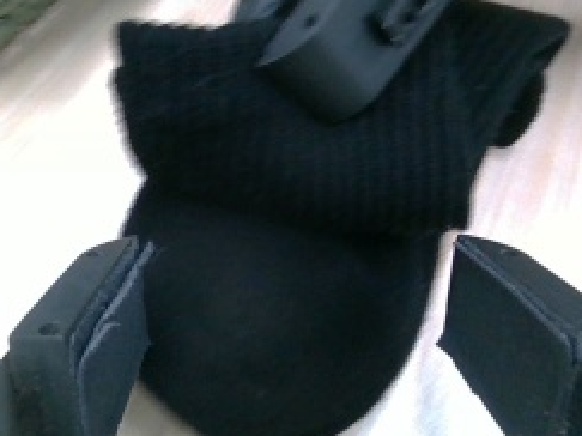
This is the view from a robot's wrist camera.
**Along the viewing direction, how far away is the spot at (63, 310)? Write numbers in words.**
sixty-seven millimetres

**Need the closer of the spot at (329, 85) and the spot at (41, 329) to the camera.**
the spot at (41, 329)

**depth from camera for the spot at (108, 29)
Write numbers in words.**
one hundred sixty millimetres

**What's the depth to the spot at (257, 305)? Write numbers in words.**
one hundred three millimetres

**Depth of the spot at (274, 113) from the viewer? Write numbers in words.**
ninety-eight millimetres

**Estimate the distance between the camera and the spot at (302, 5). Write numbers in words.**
ninety-five millimetres

